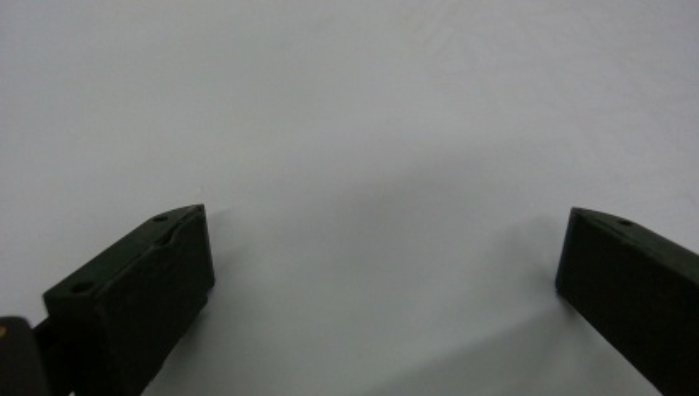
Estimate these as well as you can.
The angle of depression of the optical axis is 64°.
